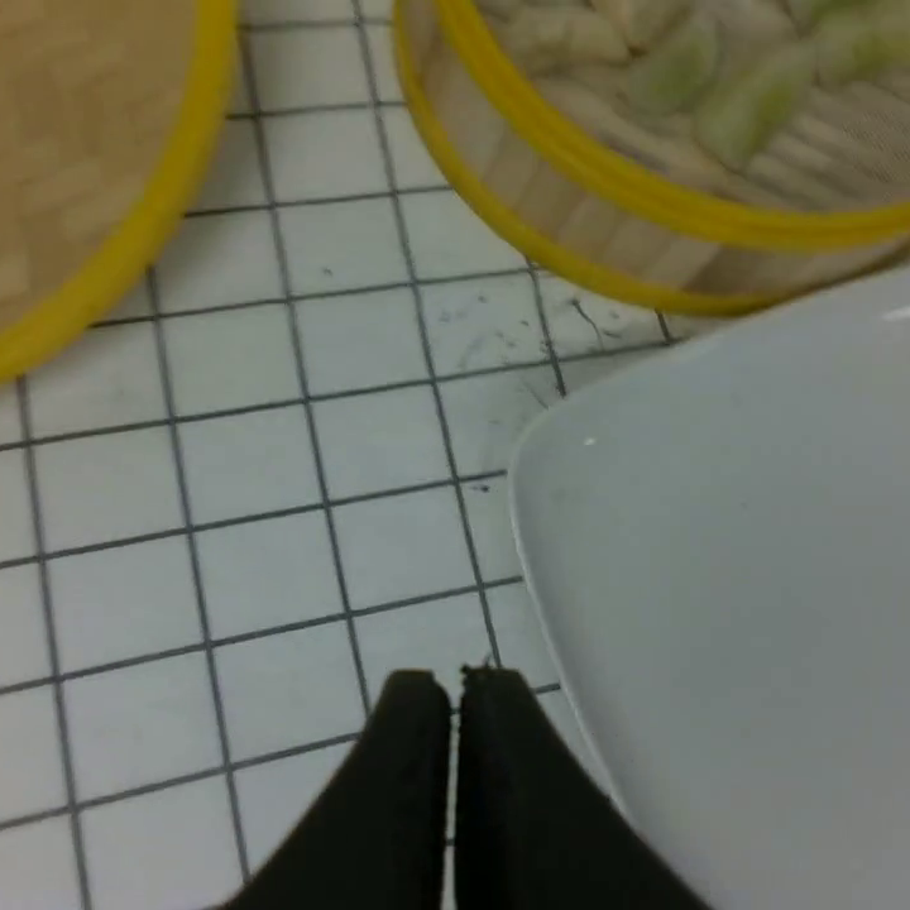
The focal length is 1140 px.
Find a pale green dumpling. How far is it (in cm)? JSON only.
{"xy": [671, 73], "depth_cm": 43.1}
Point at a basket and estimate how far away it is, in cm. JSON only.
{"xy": [710, 250], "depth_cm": 39.5}
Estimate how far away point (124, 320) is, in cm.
40.7
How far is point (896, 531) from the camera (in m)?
0.43
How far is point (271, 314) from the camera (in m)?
0.42
